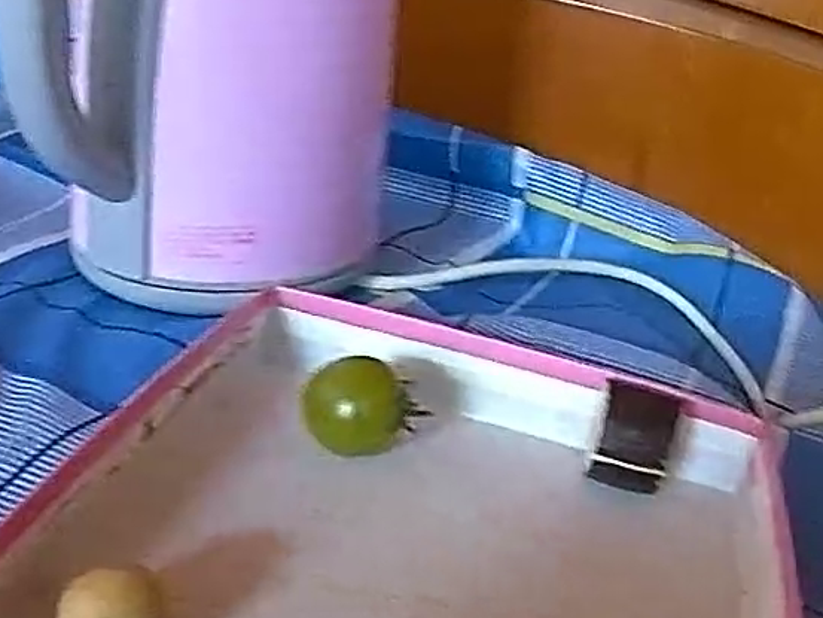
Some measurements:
Query: Looking at the green fruit located at column 353, row 408, how wide is it?
[A] 1.6 centimeters [B] 6.2 centimeters [C] 3.2 centimeters [D] 0.8 centimeters
Result: C
Query: Identify whichever of the yellowish fruit located at column 104, row 617 and the green fruit located at column 353, row 408 lies farther from the camera.
[A] the yellowish fruit [B] the green fruit
Result: B
Query: Where along the depth axis is the pink kettle located at column 212, row 112, counting from the camera?
[A] 19.6 centimeters [B] 11.9 centimeters [C] 53.7 centimeters [D] 32.5 centimeters
Result: D
Query: How far would I have to move to get from the pink kettle located at column 212, row 112 to the yellowish fruit located at column 104, row 617 in a straight line?
[A] 43.3 centimeters [B] 21.1 centimeters
Result: B
